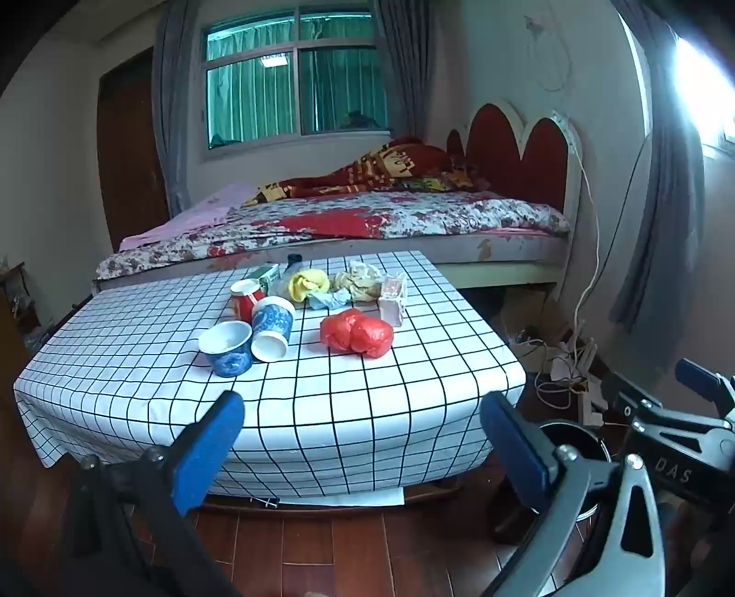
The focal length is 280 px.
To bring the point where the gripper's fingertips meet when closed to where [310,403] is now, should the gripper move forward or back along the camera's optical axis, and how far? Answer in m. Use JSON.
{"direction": "forward", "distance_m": 0.191}

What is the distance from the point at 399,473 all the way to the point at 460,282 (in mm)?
710

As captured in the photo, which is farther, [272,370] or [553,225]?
[553,225]

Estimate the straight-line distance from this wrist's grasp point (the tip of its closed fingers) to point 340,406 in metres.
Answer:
0.20

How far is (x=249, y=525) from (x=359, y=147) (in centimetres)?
234.9

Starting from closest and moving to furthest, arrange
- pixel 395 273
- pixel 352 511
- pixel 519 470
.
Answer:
pixel 519 470 → pixel 352 511 → pixel 395 273

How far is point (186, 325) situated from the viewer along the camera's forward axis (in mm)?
499

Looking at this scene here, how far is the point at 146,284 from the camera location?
0.71 meters

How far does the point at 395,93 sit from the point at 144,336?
2221mm

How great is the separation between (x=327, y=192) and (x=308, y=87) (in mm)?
1213

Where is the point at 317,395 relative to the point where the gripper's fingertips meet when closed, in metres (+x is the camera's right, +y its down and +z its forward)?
(-0.050, 0.067, 0.202)

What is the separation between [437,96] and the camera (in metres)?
1.73

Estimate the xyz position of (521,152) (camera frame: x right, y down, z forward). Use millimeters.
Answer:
(811, -796, 1052)

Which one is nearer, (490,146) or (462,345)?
(462,345)

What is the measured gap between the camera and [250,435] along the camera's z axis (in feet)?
0.99

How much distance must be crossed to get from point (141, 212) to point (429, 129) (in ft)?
8.47

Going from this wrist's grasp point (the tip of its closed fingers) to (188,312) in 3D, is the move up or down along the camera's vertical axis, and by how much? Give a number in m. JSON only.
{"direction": "up", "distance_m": 0.034}

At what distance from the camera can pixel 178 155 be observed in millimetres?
1624

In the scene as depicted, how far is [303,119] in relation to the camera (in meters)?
1.84

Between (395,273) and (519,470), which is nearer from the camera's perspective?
(519,470)

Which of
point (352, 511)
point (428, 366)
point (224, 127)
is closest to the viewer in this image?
point (428, 366)

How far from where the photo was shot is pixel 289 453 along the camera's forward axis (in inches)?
12.60

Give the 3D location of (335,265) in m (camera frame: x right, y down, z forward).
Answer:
(-0.060, -0.123, 0.718)

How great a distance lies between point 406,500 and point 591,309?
0.99 m

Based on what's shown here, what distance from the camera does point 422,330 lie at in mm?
436

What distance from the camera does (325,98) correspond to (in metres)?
1.82

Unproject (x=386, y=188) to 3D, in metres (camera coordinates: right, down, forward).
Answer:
(0.162, -0.720, 1.521)
